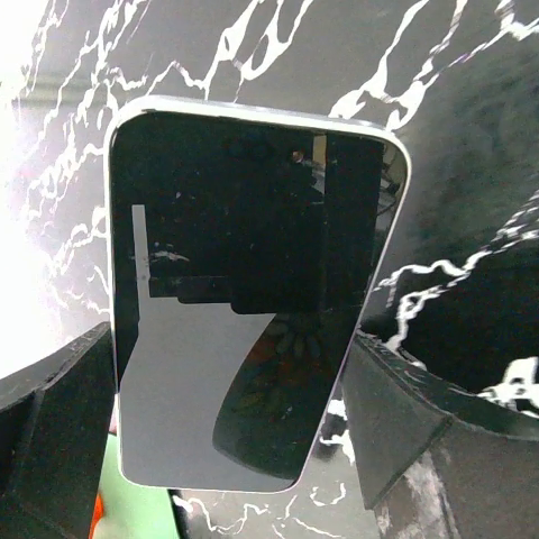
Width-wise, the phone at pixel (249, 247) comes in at 6.9 cm.
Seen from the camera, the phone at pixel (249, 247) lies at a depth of 10.9 cm.
